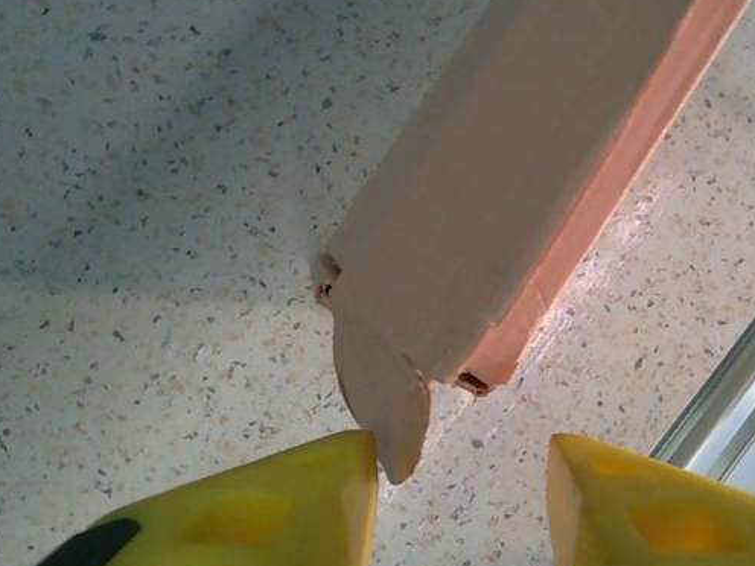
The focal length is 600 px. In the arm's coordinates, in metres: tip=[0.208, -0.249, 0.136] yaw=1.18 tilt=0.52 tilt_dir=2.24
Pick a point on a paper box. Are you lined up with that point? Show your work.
Paper box: pixel (560, 142)
Spot straight below the gripper: (371, 334)
Offset right in the image ≈ 0.020 m
Offset up in the image ≈ 0.051 m
Image right, in the arm's axes = (cos(yaw), sin(yaw)) = (cos(1.18), sin(1.18)) = (0.381, 0.925)
Image up, in the arm's axes = (-sin(yaw), cos(yaw)) = (-0.925, 0.381)
Move = offset right · image right + offset up · image up = 0.020 · (0.381, 0.925) + 0.051 · (-0.925, 0.381) = (-0.040, 0.038) m
Target = tip + move = (0.208, -0.249) + (-0.040, 0.038) = (0.168, -0.211) m
Length of the move = √((-0.040)² + 0.038²) = 0.055 m
Lined up (within 0.02 m)? 0.055 ≥ 0.02, so no
